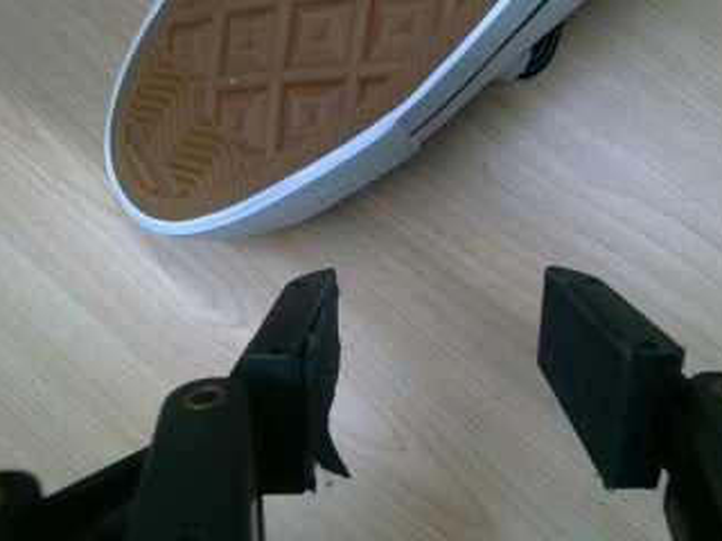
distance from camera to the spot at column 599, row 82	0.18 metres
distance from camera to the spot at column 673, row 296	0.17 metres
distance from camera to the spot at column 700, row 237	0.17 metres
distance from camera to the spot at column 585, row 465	0.17 metres
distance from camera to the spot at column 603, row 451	0.08 metres
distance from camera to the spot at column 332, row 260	0.19 metres
